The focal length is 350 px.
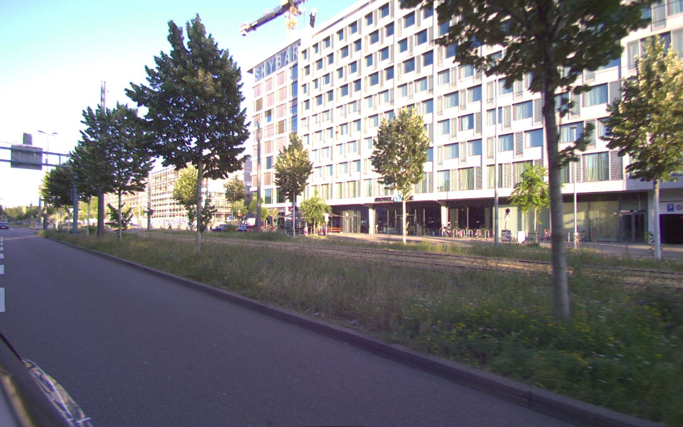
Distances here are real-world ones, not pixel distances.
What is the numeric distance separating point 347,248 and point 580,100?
14164mm

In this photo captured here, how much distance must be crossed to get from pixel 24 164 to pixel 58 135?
21815 millimetres

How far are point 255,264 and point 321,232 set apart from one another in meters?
43.8

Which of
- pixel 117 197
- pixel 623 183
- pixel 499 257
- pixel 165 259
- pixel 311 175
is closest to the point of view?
pixel 165 259

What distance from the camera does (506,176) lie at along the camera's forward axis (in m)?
35.1

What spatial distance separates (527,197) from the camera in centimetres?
2713

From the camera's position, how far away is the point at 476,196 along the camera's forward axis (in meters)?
37.2

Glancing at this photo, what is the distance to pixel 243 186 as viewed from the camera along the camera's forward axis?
33.5 metres

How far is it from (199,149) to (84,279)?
4.89 m

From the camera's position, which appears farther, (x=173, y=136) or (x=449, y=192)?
(x=449, y=192)

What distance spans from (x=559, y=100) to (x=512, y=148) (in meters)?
34.8

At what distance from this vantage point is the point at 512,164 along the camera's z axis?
1378 inches

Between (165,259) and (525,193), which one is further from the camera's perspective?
(525,193)

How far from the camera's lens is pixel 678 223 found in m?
40.9

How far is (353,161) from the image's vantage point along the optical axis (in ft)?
166

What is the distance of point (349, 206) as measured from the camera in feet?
176

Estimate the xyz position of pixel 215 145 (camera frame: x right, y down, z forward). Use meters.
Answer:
(-3.93, -2.11, 11.52)

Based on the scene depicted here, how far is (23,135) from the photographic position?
27515 millimetres

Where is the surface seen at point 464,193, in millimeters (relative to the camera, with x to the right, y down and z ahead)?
(13786, -1977, 38234)

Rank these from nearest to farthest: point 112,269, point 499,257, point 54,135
point 112,269, point 499,257, point 54,135

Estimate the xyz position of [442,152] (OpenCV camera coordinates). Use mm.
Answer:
(12101, -6609, 40312)

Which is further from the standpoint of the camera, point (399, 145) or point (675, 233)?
point (675, 233)

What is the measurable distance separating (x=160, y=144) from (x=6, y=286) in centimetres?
525
